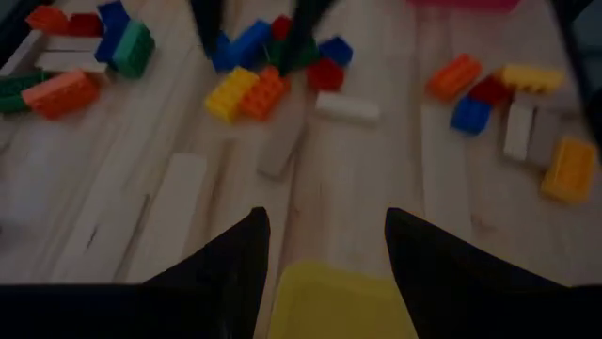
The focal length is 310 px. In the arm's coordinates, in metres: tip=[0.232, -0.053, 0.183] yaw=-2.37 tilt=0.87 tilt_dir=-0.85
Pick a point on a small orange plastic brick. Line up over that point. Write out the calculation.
Small orange plastic brick: at (268, 89)
Spot straight below the gripper: (303, 297)
Offset right in the image ≈ -0.042 m
Offset up in the image ≈ 0.217 m
Image right, in the arm's axes = (cos(yaw), sin(yaw)) = (cos(-2.37), sin(-2.37)) = (-0.717, -0.697)
Image up, in the arm's axes = (-sin(yaw), cos(yaw)) = (0.697, -0.717)
Move = offset right * image right + offset up * image up = -0.042 * (-0.717, -0.697) + 0.217 * (0.697, -0.717) = (0.181, -0.126) m
Goal = tip + move = (0.232, -0.053) + (0.181, -0.126) = (0.413, -0.179) m
Length of the move = sqrt(0.181^2 + (-0.126)^2) = 0.221 m
Already lined up (within 0.02 m)? 0.221 >= 0.02, so no
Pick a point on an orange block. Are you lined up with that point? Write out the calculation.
Orange block: at (452, 79)
Spot straight below the gripper: (303, 297)
Offset right in the image ≈ 0.175 m
Offset up in the image ≈ 0.234 m
Image right, in the arm's axes = (cos(yaw), sin(yaw)) = (cos(-2.37), sin(-2.37)) = (-0.717, -0.697)
Image up, in the arm's axes = (-sin(yaw), cos(yaw)) = (0.697, -0.717)
Move = offset right * image right + offset up * image up = 0.175 * (-0.717, -0.697) + 0.234 * (0.697, -0.717) = (0.038, -0.290) m
Goal = tip + move = (0.232, -0.053) + (0.038, -0.290) = (0.270, -0.343) m
Length of the move = sqrt(0.038^2 + (-0.290)^2) = 0.292 m
Lined up (within 0.02 m)? 0.292 >= 0.02, so no
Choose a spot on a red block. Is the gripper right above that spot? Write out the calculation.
Red block: at (324, 72)
Spot straight below the gripper: (303, 297)
Offset right in the image ≈ 0.024 m
Offset up in the image ≈ 0.241 m
Image right, in the arm's axes = (cos(yaw), sin(yaw)) = (cos(-2.37), sin(-2.37)) = (-0.717, -0.697)
Image up, in the arm's axes = (-sin(yaw), cos(yaw)) = (0.697, -0.717)
Move = offset right * image right + offset up * image up = 0.024 * (-0.717, -0.697) + 0.241 * (0.697, -0.717) = (0.151, -0.190) m
Goal = tip + move = (0.232, -0.053) + (0.151, -0.190) = (0.383, -0.243) m
Length of the move = sqrt(0.151^2 + (-0.190)^2) = 0.243 m
Lined up (within 0.02 m)? 0.243 >= 0.02, so no
